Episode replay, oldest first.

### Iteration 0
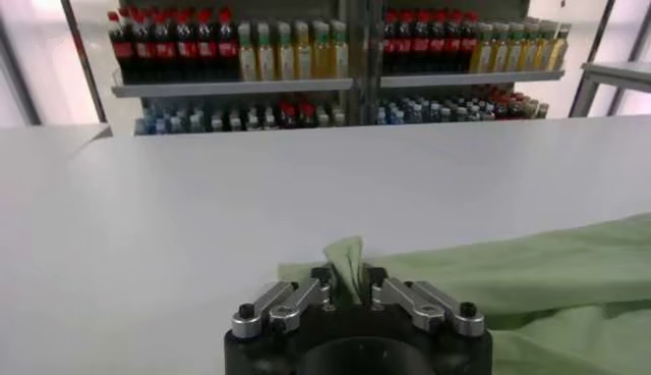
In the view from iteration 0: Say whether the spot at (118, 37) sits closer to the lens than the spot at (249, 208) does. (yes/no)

No


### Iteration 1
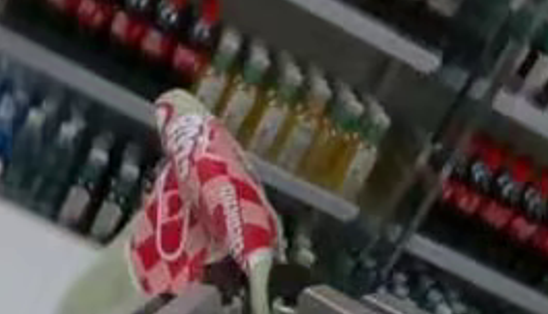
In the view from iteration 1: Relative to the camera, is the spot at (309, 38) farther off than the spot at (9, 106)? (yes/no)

Yes

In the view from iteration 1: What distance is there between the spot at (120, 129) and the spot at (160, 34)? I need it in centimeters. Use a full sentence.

The actual distance between the spot at (120, 129) and the spot at (160, 34) is close to 33 centimeters.

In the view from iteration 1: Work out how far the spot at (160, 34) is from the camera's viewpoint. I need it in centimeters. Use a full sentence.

Looking through the camera, the spot at (160, 34) is about 130 centimeters away.

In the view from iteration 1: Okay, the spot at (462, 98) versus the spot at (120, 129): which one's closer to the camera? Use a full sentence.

Weighing the spot at (462, 98) against the spot at (120, 129) for camera distance, the nearer is the spot at (462, 98).

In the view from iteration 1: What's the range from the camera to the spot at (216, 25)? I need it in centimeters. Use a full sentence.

The spot at (216, 25) lies at roughly 134 centimeters from the camera.

